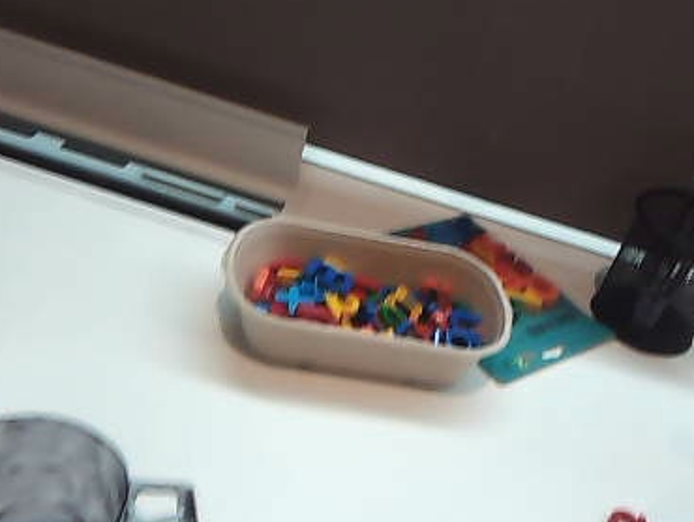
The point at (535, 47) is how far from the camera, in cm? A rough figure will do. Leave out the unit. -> 65
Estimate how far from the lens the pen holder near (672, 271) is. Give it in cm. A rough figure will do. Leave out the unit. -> 61
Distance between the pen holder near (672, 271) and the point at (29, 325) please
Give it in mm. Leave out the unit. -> 437
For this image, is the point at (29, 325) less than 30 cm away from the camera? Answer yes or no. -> No
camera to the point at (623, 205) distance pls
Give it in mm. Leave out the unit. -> 701
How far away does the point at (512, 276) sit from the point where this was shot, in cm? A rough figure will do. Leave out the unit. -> 67
